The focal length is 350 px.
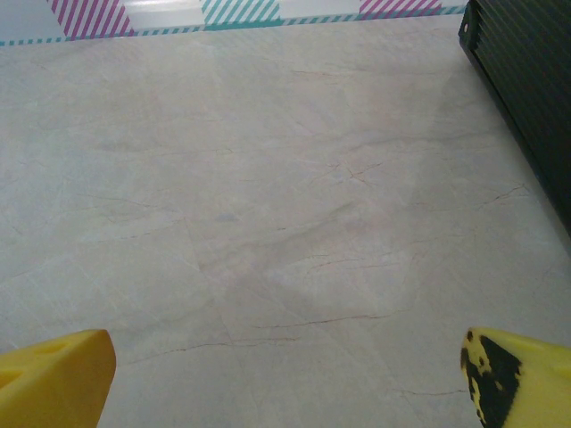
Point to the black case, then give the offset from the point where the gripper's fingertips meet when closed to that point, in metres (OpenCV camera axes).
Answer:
(526, 98), offset (0.140, -0.102, 0.107)

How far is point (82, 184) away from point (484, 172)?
264mm

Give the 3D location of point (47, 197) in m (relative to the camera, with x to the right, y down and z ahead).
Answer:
(-0.159, -0.012, 0.237)

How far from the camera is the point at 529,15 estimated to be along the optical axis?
0.194 m

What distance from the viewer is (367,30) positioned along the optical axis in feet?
1.121

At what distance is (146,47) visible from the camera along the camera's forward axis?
0.362 metres

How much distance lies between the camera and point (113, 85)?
1.055ft

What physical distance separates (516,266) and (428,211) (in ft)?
0.165

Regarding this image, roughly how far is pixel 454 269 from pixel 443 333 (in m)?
0.035

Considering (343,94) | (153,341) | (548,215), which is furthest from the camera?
(343,94)

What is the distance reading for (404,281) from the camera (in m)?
0.174

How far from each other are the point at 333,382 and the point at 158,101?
25.8 cm

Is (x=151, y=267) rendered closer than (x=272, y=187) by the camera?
Yes

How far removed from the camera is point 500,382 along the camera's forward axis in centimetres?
7.8

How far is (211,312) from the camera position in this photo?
0.570 feet

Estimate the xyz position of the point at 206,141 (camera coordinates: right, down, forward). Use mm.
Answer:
(-55, -54, 257)

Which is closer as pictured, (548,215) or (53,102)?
(548,215)

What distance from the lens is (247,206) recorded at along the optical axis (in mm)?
215
